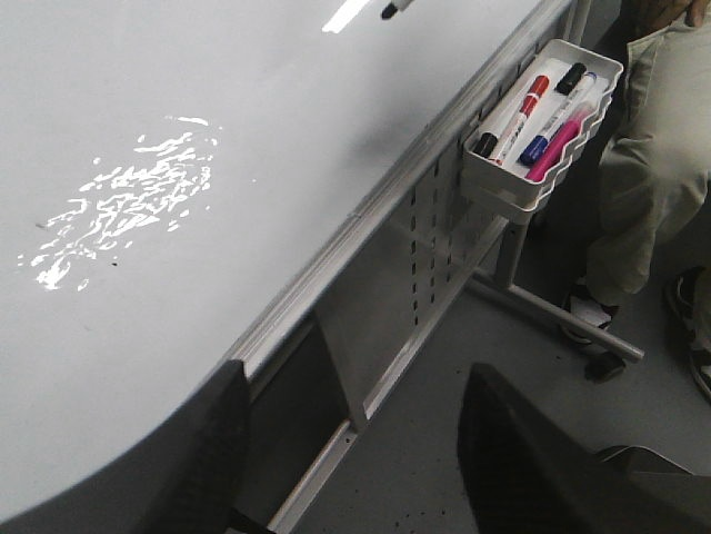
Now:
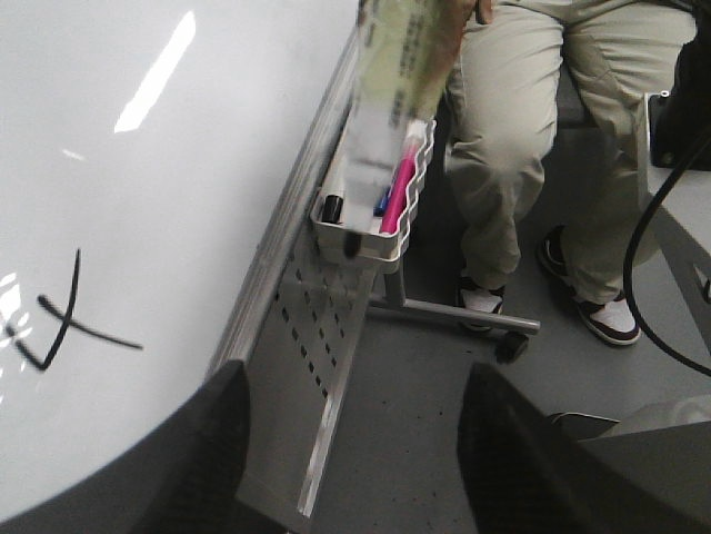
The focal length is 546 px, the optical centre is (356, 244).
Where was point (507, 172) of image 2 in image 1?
[666, 180]
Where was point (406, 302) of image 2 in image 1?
[511, 286]
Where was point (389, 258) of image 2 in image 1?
[524, 208]
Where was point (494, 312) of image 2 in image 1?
[600, 327]
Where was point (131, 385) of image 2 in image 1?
[307, 181]
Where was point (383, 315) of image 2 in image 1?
[483, 293]
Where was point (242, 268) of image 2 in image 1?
[411, 133]
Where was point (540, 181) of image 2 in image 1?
[698, 202]
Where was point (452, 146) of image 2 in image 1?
[616, 141]
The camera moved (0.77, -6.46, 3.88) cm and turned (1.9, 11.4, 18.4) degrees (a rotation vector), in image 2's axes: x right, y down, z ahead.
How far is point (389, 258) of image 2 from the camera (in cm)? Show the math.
Match in image 1: (524, 208)
Lens distortion: small
Without the rotation = (524, 208) rotated by (-1.9, -11.4, -18.4) degrees = (396, 195)
Shift in y = 195 - 258 = -63 px
Pixels from centre = 195 - 244 = -49 px
Depth = (focal length * move down - pixels from centre * move ahead) / shift = (546 * (-6.46) - (-49) * 3.88) / (-63) = (-3527.16 - (-190.12)) / (-63) = -3337.04 / (-63) = 53.0 cm
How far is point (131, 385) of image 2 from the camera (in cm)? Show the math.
Match in image 1: (307, 181)
Lens distortion: small
Without the rotation = (307, 181) rotated by (-1.9, -11.4, -18.4) degrees = (181, 234)
Shift in y = 234 - 385 = -151 px
Pixels from centre = 234 - 244 = -10 px
Depth = (focal length * move down - pixels from centre * move ahead) / shift = (546 * (-6.46) - (-10) * 3.88) / (-151) = (-3527.16 - (-38.8)) / (-151) = -3488.36 / (-151) = 23.1 cm
